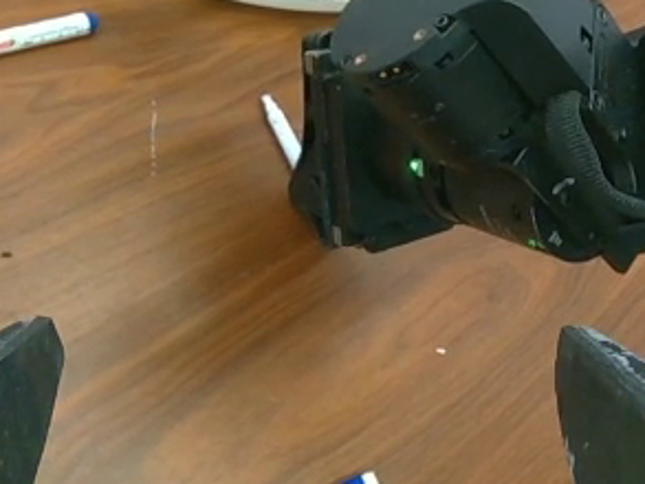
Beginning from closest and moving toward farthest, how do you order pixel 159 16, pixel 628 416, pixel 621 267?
pixel 628 416, pixel 621 267, pixel 159 16

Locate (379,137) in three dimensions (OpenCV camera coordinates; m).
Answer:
(0.024, -0.044, 0.358)

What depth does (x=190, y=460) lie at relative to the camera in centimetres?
39.7

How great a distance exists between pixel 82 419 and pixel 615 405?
31.1cm

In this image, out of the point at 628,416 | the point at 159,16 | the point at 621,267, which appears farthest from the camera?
the point at 159,16

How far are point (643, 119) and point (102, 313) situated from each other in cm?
25.7

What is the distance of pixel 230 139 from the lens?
474 mm

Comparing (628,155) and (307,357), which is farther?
(307,357)

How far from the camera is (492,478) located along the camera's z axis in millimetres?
458

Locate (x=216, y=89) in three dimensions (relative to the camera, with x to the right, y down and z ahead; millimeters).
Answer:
(-59, -87, 484)

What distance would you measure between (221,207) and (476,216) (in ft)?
0.579

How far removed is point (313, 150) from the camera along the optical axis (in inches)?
16.76

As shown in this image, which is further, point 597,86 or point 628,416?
point 597,86

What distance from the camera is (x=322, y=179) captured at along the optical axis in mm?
390

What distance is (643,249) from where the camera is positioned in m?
0.275

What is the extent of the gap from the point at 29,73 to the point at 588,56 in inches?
11.67

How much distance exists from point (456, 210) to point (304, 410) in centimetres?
15.2

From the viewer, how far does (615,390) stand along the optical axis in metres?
0.115

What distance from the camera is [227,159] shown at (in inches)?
18.44

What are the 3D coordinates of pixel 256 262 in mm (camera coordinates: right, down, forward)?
(-34, 11, 451)

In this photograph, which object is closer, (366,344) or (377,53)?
(377,53)

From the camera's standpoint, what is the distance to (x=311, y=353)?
0.443 meters

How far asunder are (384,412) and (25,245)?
0.642 ft
